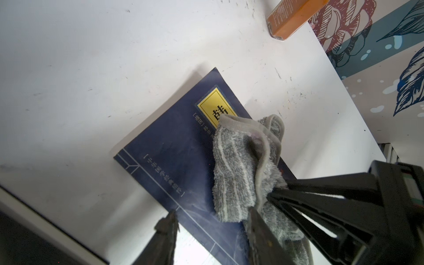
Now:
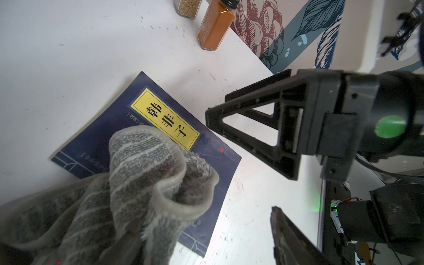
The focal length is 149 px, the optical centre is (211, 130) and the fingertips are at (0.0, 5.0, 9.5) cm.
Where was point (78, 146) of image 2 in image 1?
[141, 145]
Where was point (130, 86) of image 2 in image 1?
[199, 83]
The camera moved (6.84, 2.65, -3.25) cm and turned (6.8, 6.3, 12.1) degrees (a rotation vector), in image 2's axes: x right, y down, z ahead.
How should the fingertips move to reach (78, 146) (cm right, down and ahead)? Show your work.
Same point in image 1: (141, 145)
Lens distortion: small
Corrected for the turn = (141, 145) rotated by (-6.8, -6.3, -12.1) degrees = (125, 182)
Parallax in x = 125 - 78 = 47 px
Pixels from centre = 125 - 211 = -86 px
Depth = (focal length * move right - pixels from centre * move ahead) / parallax = (149 * 6.84 - (-86) * (-3.25)) / 47 = (1019.16 - 279.5) / 47 = 739.66 / 47 = 15.7 cm
Right of the camera = (x - centre x) * depth / focal length = (78 - 211) * 15.7 / 149 = -14.0 cm
Down from the camera = (y - centre y) * depth / focal length = (146 - 130) * 15.7 / 149 = 1.7 cm
Offset = (right, down, depth) - fingertips = (-14.0, 1.7, 15.7) - (0.0, 5.0, 9.5) = (-14.0, -3.3, 6.2) cm
Would closing now pinch that exact spot? no
